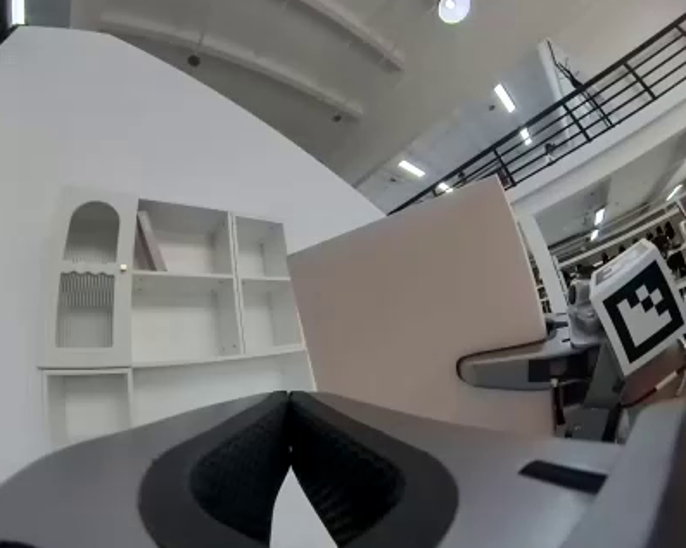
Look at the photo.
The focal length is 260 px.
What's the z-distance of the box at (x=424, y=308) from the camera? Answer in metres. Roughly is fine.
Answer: 0.24 metres
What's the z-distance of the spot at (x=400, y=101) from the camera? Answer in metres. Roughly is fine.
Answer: 4.26 metres
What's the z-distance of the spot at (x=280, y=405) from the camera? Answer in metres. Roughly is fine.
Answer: 0.10 metres
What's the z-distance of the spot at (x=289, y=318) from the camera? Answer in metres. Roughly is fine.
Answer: 1.18 metres
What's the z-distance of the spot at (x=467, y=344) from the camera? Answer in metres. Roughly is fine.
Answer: 0.24 metres
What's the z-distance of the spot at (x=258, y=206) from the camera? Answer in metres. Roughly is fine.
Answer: 1.37 metres
